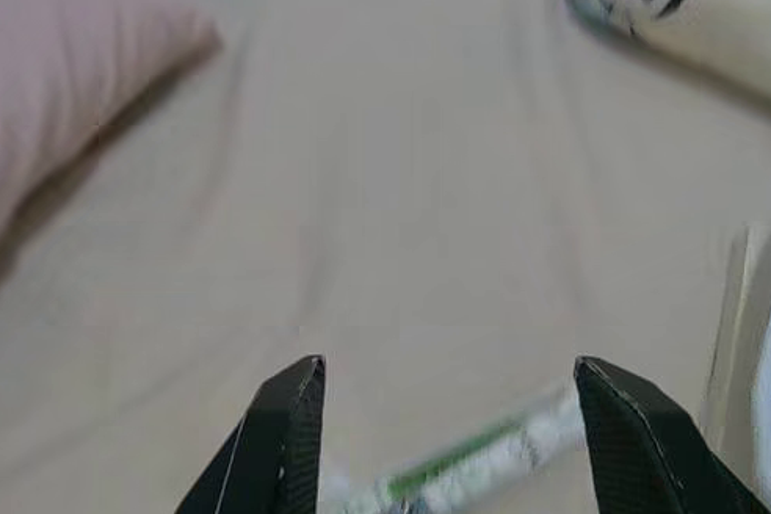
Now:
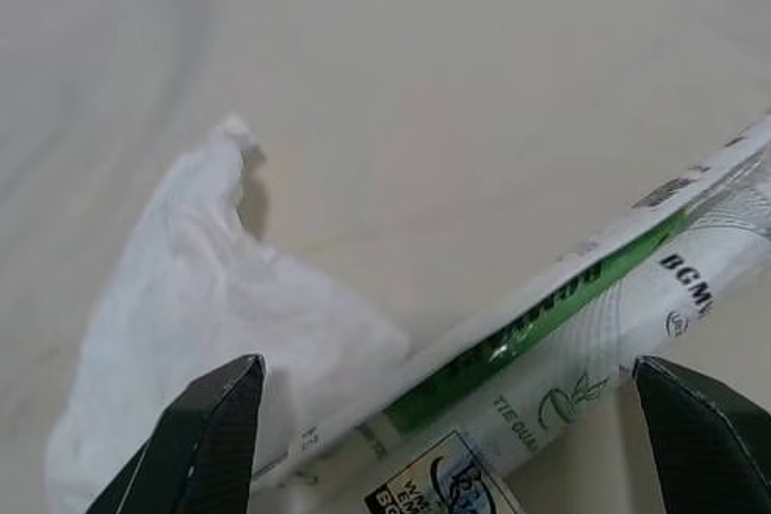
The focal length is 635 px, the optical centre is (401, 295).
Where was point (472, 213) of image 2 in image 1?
[467, 412]
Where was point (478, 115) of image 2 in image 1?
[476, 363]
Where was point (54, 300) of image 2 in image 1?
hidden
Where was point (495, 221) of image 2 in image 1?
[477, 418]
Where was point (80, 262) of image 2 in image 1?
hidden
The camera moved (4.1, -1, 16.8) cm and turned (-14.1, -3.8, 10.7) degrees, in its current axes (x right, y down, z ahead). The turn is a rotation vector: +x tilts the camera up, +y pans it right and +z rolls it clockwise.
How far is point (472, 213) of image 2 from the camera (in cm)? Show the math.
Same point in image 1: (467, 412)
Lens distortion: small
Without the rotation = (467, 412) rotated by (14.1, 3.8, -10.7) degrees = (515, 237)
Shift in x = 515 - 472 = 43 px
Pixels from centre = 515 - 401 = 114 px
Depth = (focal length * move right - pixels from centre * move ahead) / shift = (635 * 4.1 - 114 * 16.8) / 43 = (2603.5 - 1915.2) / 43 = 688.3 / 43 = 16.0 cm
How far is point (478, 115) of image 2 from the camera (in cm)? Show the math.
Same point in image 1: (476, 363)
Lens distortion: small
Without the rotation = (476, 363) rotated by (14.1, 3.8, -10.7) degrees = (517, 187)
Shift in y = 187 - 115 = 72 px
Pixels from centre = 187 - 295 = -108 px
Depth = (focal length * move down - pixels from centre * move ahead) / shift = (635 * (-1) - (-108) * 16.8) / 72 = (-635 - (-1814.4)) / 72 = 1179.4 / 72 = 16.4 cm
